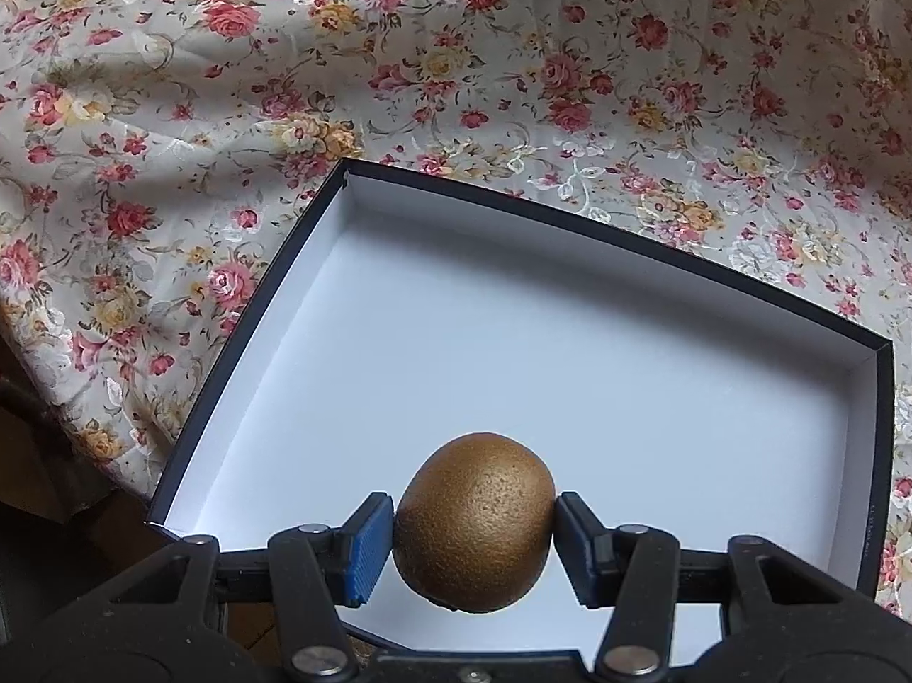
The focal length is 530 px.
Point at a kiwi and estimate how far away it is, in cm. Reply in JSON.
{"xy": [478, 506], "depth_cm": 12.9}
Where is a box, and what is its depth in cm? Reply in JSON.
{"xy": [419, 311], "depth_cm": 27.2}
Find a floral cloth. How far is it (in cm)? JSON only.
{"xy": [809, 107], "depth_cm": 31.5}
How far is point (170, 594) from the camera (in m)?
0.078
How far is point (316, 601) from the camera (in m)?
0.074
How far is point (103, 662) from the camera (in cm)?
4.9
